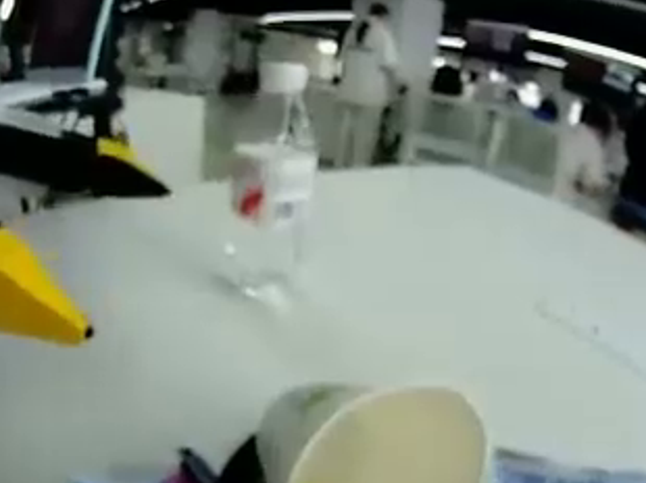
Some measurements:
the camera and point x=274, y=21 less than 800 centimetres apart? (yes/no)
Yes
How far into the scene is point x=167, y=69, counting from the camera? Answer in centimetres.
517.4
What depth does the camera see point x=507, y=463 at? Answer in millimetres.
193
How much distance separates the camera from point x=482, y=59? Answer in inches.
126.2
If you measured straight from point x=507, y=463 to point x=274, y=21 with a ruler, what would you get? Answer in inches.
233.6
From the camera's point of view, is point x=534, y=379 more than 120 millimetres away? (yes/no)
Yes
